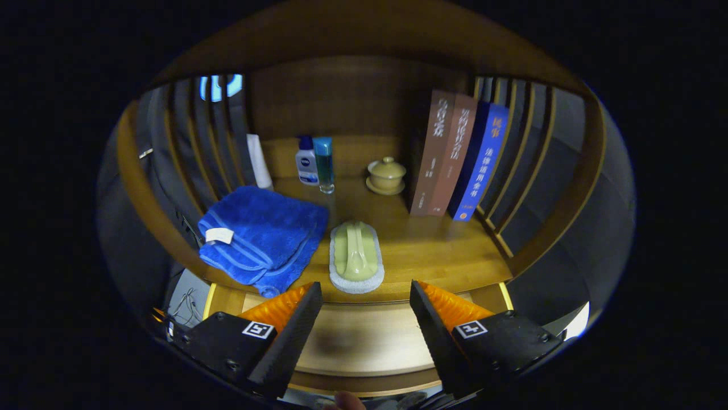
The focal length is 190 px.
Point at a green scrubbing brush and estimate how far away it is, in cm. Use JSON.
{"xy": [356, 257], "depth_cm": 22.0}
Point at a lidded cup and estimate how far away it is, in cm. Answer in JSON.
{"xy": [387, 175], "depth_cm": 37.5}
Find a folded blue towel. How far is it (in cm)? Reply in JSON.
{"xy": [263, 238], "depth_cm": 22.2}
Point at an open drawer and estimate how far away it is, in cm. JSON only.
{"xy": [364, 341], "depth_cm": 25.3}
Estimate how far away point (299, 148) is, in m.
0.374
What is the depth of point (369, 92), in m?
0.324
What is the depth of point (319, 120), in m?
0.366
